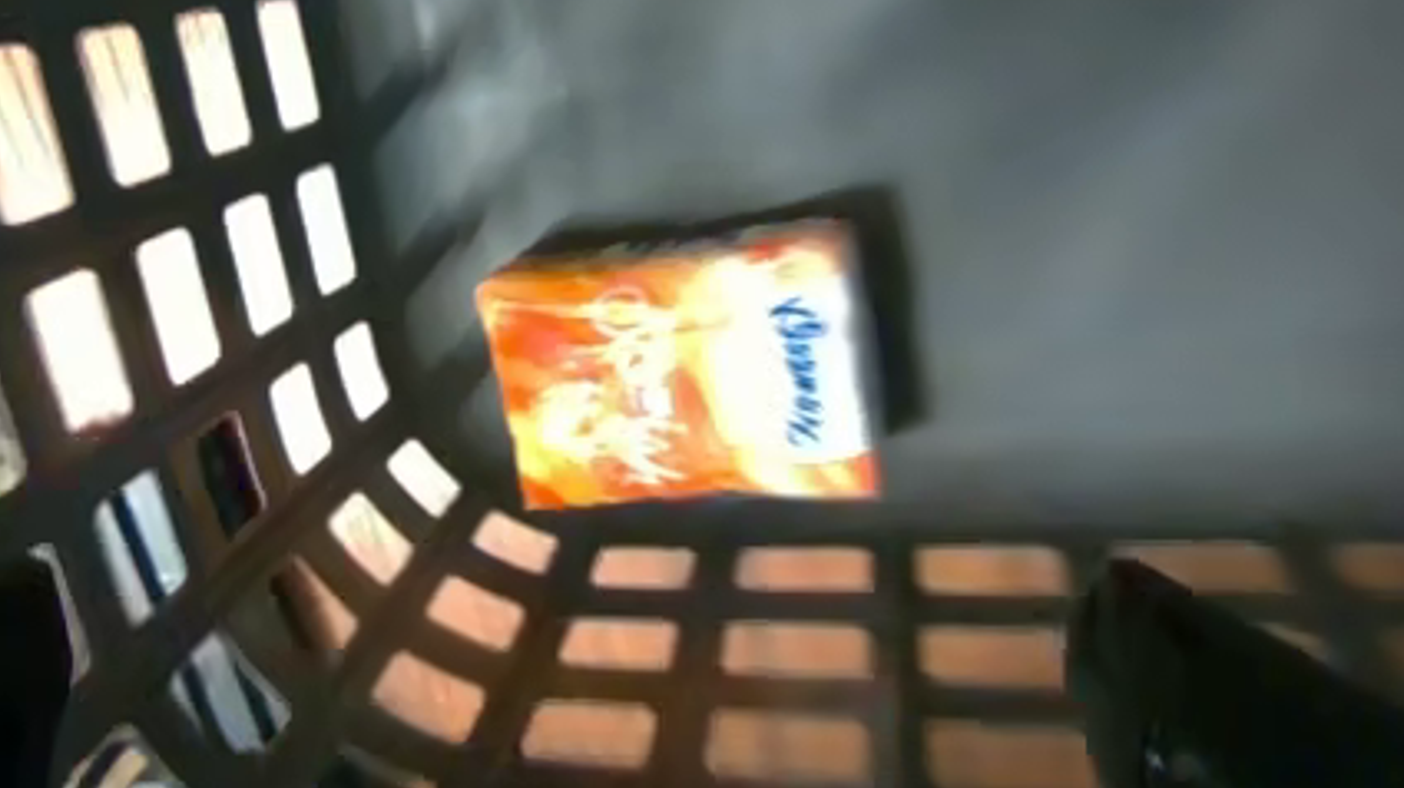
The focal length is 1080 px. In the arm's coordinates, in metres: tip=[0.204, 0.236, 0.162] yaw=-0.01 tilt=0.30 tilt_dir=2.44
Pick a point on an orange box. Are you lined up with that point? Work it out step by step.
Orange box: at (677, 359)
Going straight down, the gripper lands at: (706, 254)
Offset right in the picture ~ -0.004 m
Offset up in the picture ~ -0.020 m
Picture right, in the arm's axes = (cos(yaw), sin(yaw)) = (cos(-0.01), sin(-0.01)) = (1.000, -0.010)
Picture up, in the arm's axes = (-sin(yaw), cos(yaw)) = (0.010, 1.000)
Move = offset right * picture right + offset up * picture up = -0.004 * (1.000, -0.010) + (-0.020) * (0.010, 1.000) = (-0.004, -0.020) m
New position = tip + move = (0.204, 0.236) + (-0.004, -0.020) = (0.200, 0.216) m
Length of the move = sqrt((-0.004)**2 + (-0.020)**2) = 0.02040 m
Lined up (within 0.02 m)? 0.02040 >= 0.02, so no
